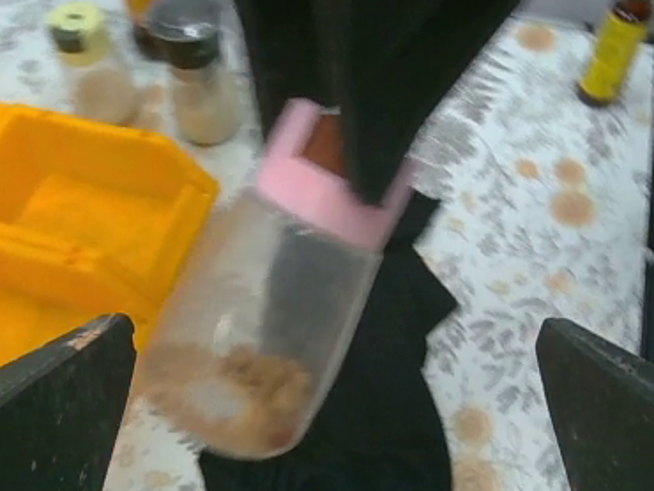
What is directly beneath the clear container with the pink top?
A black cloth-like item
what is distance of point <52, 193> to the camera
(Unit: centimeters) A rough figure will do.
62 centimetres or so.
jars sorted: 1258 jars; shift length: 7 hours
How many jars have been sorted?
1258 jars
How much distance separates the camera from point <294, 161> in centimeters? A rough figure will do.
21 centimetres.
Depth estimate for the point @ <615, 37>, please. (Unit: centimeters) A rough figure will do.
Close to 60 centimetres.
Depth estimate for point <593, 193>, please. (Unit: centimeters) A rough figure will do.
I'd estimate 61 centimetres.
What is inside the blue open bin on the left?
The bin is yellow-orange, not blue, and looks empty.
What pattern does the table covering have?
A floral and leaf pattern
